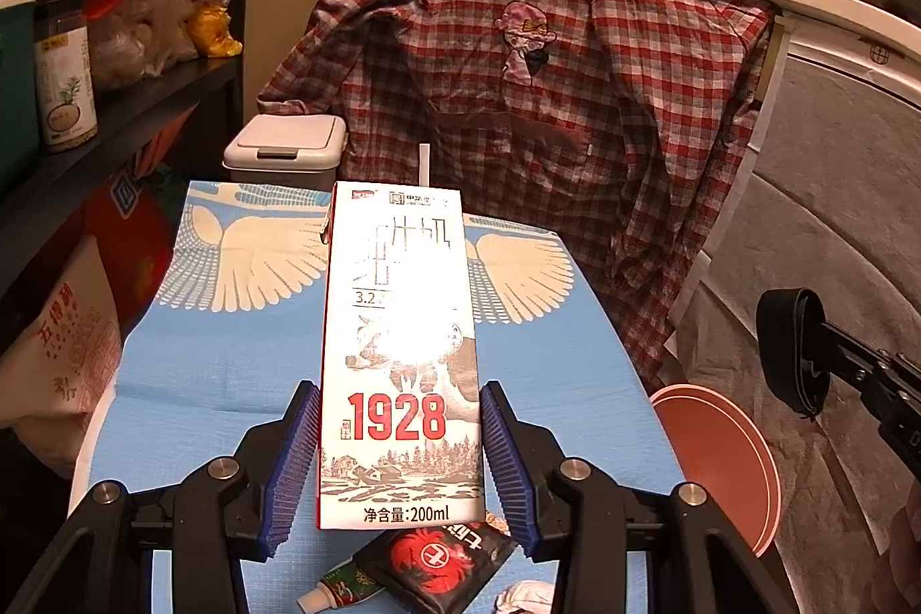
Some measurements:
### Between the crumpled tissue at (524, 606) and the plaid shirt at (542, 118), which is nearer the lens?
the crumpled tissue

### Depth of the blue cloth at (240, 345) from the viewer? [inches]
12.9 in

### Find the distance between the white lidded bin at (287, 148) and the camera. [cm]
61.8 cm

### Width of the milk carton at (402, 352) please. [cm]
4.7 cm

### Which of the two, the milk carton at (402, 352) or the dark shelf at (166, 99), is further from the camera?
the dark shelf

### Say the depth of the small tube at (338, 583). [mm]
194 mm

